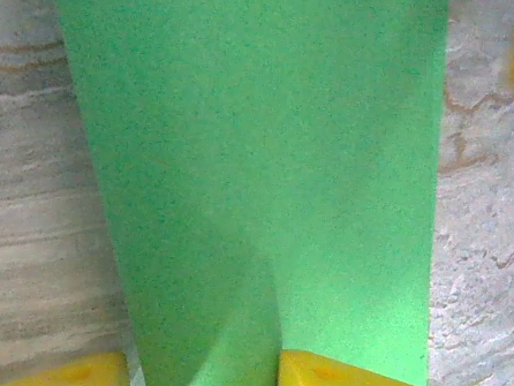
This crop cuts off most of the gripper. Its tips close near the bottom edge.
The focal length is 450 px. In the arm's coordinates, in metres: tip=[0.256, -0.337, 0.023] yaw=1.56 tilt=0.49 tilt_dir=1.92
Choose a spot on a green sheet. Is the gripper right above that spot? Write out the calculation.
Green sheet: at (256, 70)
Going straight down, the gripper lands at: (201, 376)
Error right in the picture ≈ 0.011 m
Error up in the picture ≈ 0.060 m
Picture right, in the arm's axes = (cos(yaw), sin(yaw)) = (cos(1.56), sin(1.56)) = (0.011, 1.000)
Picture up, in the arm's axes = (-sin(yaw), cos(yaw)) = (-1.000, 0.011)
Move = error right × picture right + error up × picture up = 0.011 × (0.011, 1.000) + 0.060 × (-1.000, 0.011) = (-0.060, 0.012) m
Goal = tip + move = (0.256, -0.337) + (-0.060, 0.012) = (0.196, -0.325) m
Distance to move = √((-0.060)² + 0.012²) = 0.061 m
Lined up (within 0.02 m)? 0.061 ≥ 0.02, so no
